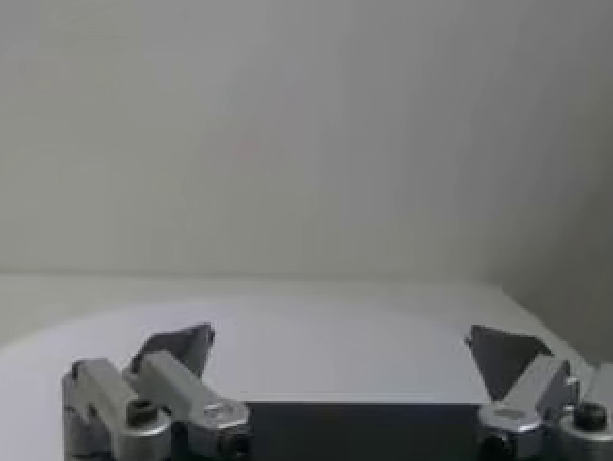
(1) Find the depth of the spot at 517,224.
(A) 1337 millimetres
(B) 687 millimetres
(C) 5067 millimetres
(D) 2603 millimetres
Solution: (B)
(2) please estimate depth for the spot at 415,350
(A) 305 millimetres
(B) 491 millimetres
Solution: (B)
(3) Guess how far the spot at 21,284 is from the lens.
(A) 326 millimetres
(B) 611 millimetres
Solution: (B)
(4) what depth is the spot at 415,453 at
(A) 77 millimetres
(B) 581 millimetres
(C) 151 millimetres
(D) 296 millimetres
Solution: (C)
